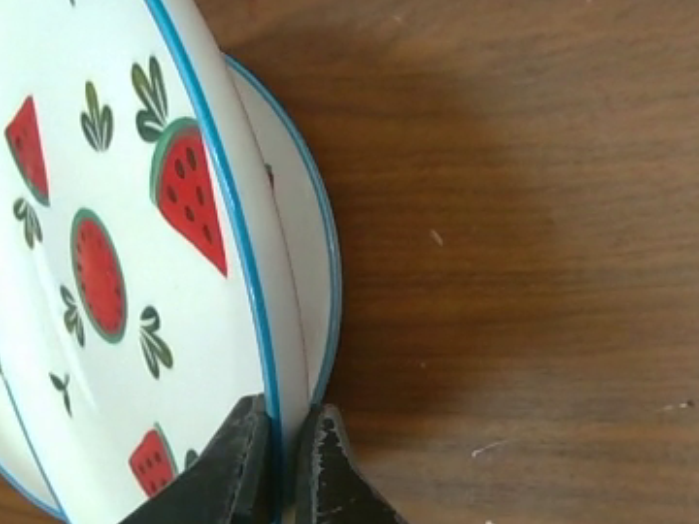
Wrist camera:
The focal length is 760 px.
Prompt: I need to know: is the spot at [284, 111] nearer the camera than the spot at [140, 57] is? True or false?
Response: False.

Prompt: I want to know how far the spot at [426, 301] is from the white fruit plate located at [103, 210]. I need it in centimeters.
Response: The distance from the spot at [426, 301] to the white fruit plate located at [103, 210] is 11.8 cm.

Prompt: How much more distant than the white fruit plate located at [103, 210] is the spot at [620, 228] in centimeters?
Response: Measured from the camera, the spot at [620, 228] sits behind the white fruit plate located at [103, 210] by 3.9 cm.

